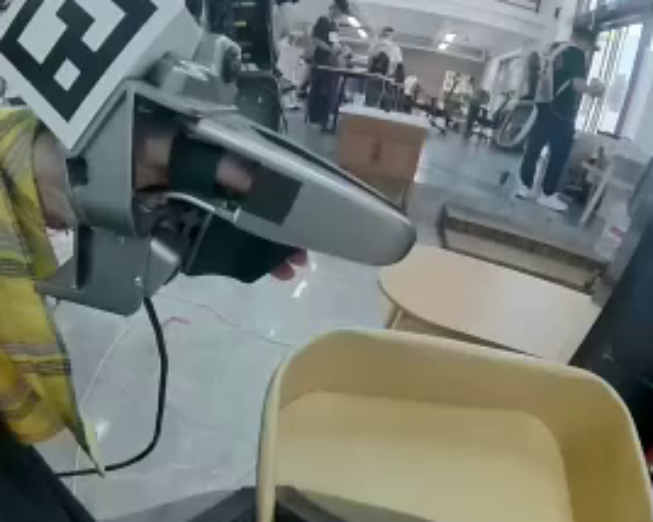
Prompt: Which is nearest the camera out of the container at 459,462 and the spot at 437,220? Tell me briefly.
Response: Pretty sure it's the container at 459,462.

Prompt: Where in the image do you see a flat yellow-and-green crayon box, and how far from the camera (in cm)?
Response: I can't see the flat yellow-and-green crayon box here.

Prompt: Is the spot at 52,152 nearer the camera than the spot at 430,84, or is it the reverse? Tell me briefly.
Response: The nearer one is the spot at 52,152.

